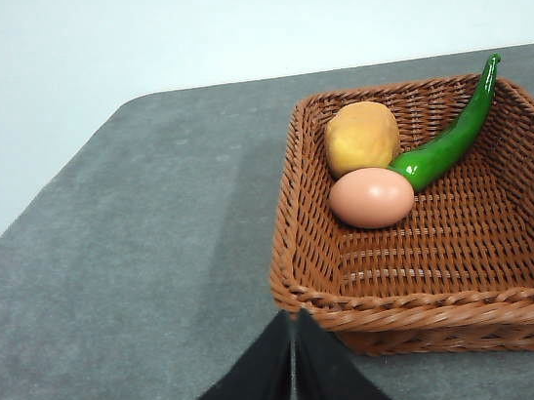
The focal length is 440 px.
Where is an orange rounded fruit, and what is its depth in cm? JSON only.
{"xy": [363, 137], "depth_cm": 34.3}
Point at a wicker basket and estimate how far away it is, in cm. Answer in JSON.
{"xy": [442, 308], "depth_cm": 19.1}
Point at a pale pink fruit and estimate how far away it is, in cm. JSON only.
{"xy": [371, 197], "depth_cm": 30.1}
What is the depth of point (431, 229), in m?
0.319
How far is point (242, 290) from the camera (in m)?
0.305
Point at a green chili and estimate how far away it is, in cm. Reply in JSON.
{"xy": [453, 137], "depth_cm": 36.6}
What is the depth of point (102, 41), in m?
0.665
